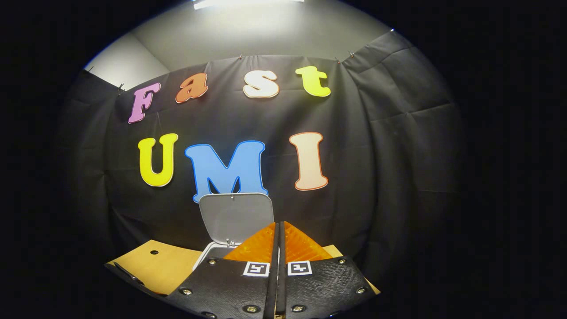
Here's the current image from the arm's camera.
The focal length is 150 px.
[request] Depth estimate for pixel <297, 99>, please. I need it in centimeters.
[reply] approx. 65.5 cm
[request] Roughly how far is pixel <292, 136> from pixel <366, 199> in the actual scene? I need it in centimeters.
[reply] approx. 55.3 cm
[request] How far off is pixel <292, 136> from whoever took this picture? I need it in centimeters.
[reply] approx. 63.3 cm
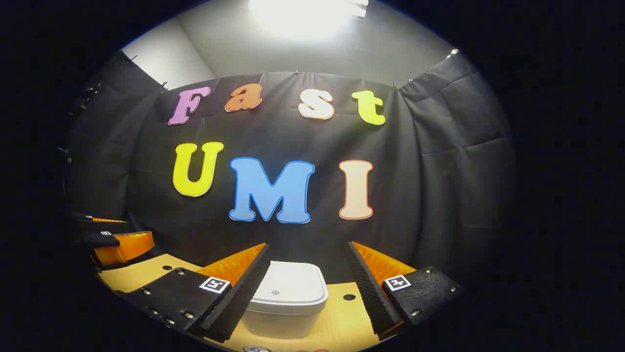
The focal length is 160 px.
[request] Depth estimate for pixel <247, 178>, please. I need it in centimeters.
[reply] approx. 58.9 cm
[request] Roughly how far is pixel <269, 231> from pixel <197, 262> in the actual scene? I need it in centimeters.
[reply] approx. 45.1 cm
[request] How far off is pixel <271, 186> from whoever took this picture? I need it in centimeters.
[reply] approx. 60.0 cm
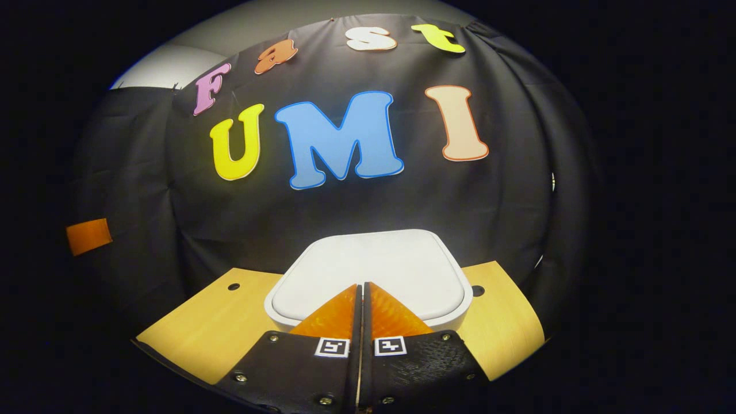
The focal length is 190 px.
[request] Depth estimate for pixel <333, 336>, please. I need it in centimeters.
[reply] approx. 7.6 cm
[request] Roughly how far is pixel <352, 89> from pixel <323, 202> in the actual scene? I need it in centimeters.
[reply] approx. 39.6 cm
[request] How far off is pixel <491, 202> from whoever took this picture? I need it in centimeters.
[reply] approx. 49.9 cm
